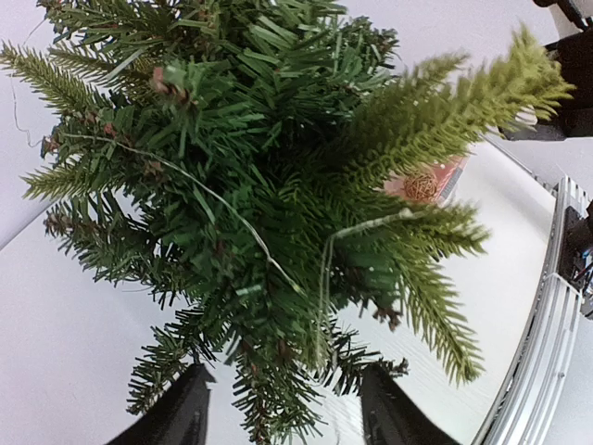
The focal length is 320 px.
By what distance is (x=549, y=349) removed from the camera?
1.142 feet

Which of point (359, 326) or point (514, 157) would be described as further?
point (514, 157)

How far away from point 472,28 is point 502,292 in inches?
20.65

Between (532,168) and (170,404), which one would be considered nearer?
(170,404)

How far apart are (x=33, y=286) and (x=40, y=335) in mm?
77

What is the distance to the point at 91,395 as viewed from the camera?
0.291 metres

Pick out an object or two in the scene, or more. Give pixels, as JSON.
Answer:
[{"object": "thin wire", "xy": [239, 216]}, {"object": "wicker ball", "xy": [420, 185]}]

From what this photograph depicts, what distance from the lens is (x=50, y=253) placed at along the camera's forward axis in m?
0.381

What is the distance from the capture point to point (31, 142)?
354 mm

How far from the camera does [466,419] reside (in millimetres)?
308

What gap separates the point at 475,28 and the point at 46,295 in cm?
90.3

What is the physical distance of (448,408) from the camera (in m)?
0.317

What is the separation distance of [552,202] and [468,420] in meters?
0.509

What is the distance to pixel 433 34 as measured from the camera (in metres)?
0.573

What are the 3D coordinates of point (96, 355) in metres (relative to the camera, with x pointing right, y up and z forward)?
(-0.239, -0.173, 0.319)

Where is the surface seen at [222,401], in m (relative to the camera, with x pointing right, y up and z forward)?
(-0.074, -0.210, 0.312)

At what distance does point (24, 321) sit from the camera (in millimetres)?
322

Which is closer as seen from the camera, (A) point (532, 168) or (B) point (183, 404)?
(B) point (183, 404)
